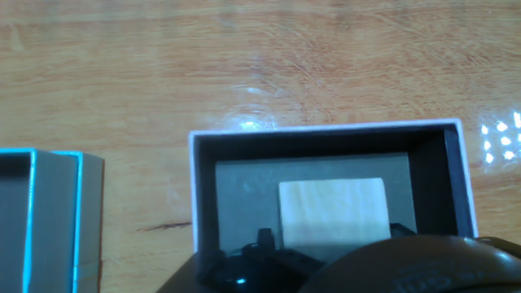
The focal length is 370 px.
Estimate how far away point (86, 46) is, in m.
0.282
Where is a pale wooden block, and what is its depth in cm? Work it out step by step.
Location: (334, 210)
Opposite edges: (281, 223), (388, 216)
Span in pixels = sqrt((388 - 281)^2 + (223 - 216)^2) = 107 px
Real span: about 5.6 cm
Depth = focal length * real span / span in pixels = 370 * 5.6 / 107 = 19.4 cm
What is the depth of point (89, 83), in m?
0.278
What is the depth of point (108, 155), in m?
0.270
